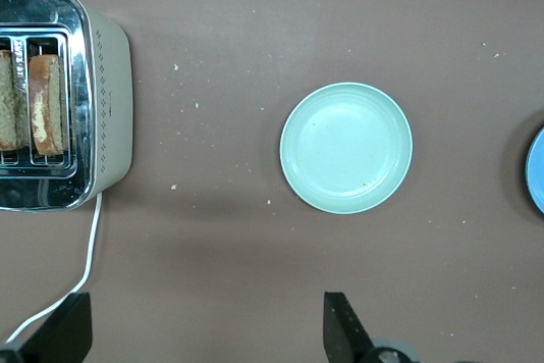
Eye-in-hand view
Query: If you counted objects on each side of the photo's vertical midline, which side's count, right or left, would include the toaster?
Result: left
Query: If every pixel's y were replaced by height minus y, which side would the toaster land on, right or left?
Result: left
